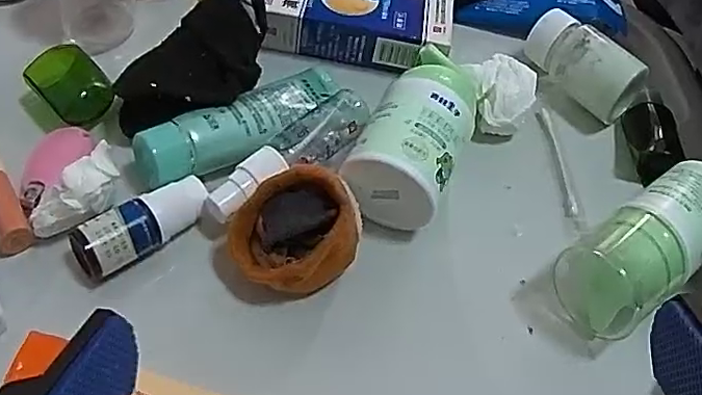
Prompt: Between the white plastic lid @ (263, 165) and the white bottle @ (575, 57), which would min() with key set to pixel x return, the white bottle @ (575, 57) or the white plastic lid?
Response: the white plastic lid

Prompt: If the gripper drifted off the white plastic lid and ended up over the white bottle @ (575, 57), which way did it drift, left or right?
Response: right

